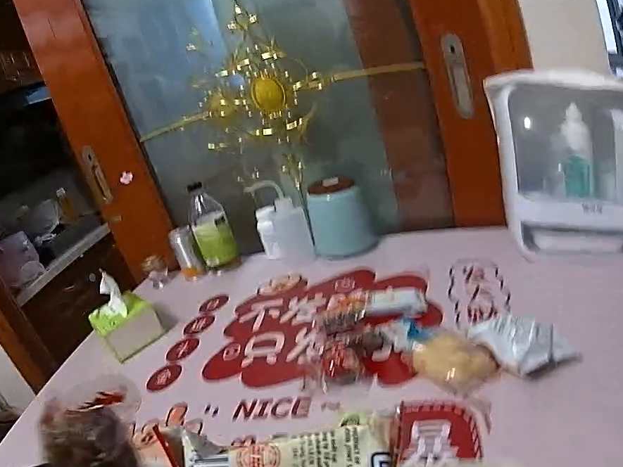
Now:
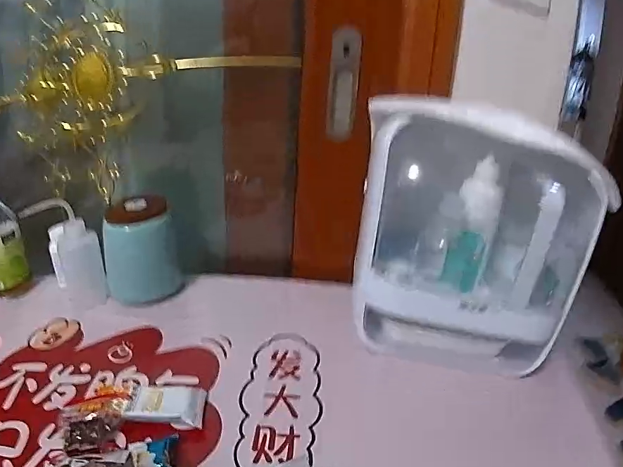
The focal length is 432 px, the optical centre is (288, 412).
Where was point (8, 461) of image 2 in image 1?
[270, 356]
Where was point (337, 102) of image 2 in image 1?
[458, 89]
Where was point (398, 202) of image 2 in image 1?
[523, 145]
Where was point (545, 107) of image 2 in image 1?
[597, 62]
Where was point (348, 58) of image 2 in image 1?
[455, 55]
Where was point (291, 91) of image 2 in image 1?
[423, 86]
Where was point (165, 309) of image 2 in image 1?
[368, 257]
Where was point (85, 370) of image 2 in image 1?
[319, 297]
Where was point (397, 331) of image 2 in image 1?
[546, 240]
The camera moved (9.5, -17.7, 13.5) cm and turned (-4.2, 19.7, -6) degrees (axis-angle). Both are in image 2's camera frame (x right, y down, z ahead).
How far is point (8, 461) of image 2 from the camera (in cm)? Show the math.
In image 1: (270, 356)
Lens distortion: too large to triangulate
Estimated depth ~ 38.2 cm
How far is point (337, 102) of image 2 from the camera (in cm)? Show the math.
In image 1: (458, 89)
Lens distortion: too large to triangulate
Estimated depth ~ 44.2 cm
